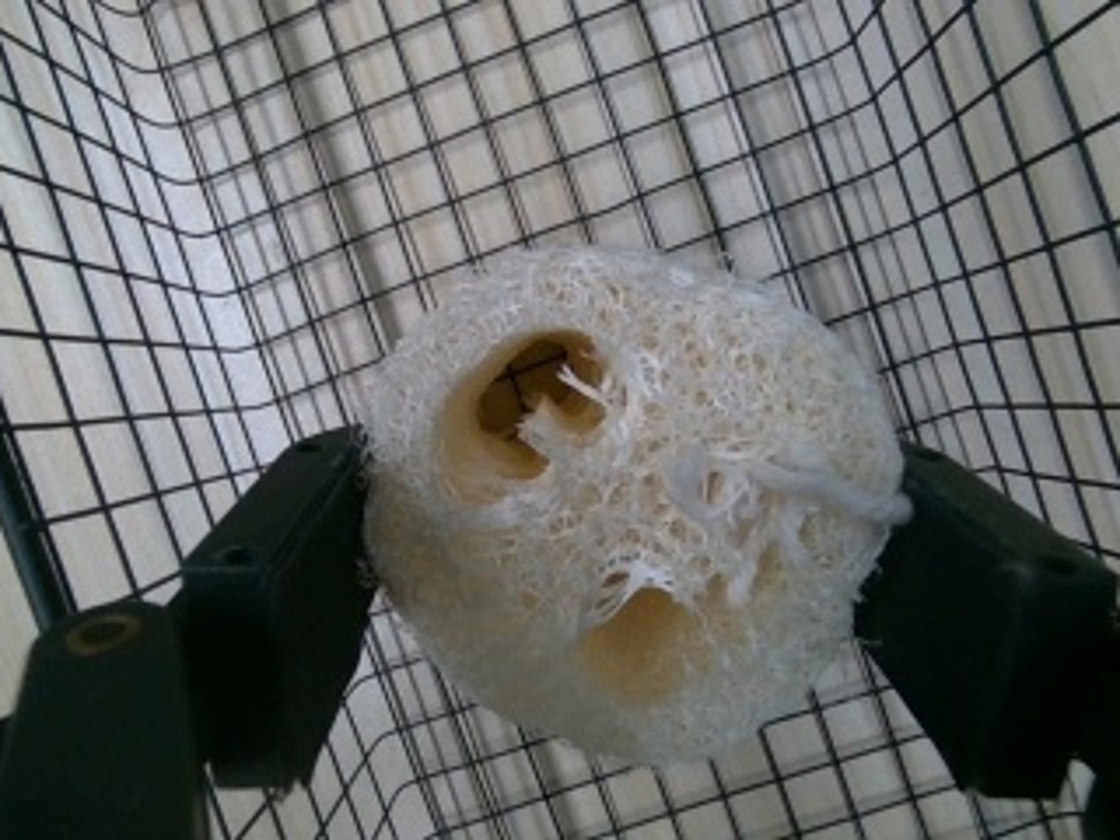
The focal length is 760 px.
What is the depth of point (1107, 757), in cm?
6.2
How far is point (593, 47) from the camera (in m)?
0.164
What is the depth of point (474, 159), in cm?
16.7
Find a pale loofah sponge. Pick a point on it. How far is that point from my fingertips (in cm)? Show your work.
Where the fingertips would meet: at (590, 464), depth ≈ 11.2 cm
Pale loofah sponge: at (638, 502), depth ≈ 7.3 cm
Ahead = object depth − fingertip depth = 7.3 − 11.2 = -3.9 cm
Right of the fingertips ≈ 0.1 cm
Down from the fingertips ≈ 0.1 cm
Straight-line distance = √(ahead² + right² + down²) = √((-3.9)² + 0.1² + 0.1²) = 3.9 cm
